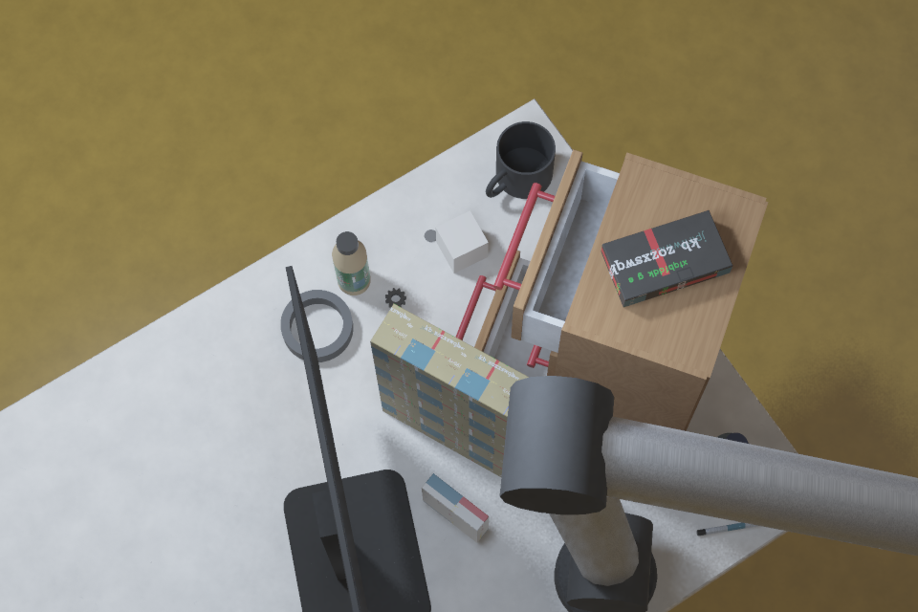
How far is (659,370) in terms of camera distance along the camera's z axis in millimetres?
1796

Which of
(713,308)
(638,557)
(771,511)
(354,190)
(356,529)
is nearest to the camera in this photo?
(771,511)

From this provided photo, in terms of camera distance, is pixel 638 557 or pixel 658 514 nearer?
pixel 638 557

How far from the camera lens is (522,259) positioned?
7.343 ft

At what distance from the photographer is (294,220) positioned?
11.128 ft

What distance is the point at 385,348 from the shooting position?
1979mm

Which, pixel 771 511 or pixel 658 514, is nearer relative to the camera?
pixel 771 511

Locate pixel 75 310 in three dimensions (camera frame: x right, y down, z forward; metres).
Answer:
(-0.790, 0.009, 3.325)

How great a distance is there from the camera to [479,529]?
2135mm

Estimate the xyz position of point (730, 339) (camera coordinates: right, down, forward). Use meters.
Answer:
(0.552, 0.069, 3.292)

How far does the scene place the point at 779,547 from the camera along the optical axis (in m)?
3.143

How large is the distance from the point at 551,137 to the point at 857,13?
149.7 cm

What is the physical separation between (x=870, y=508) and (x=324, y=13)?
223.1cm

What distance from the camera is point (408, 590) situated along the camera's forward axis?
2166 millimetres

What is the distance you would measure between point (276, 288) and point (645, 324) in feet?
2.346

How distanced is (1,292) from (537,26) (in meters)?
1.279

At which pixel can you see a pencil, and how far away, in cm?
(724, 529), 219.4 cm

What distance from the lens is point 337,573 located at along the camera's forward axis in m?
2.127

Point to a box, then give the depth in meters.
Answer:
[455, 508], 2.138 meters
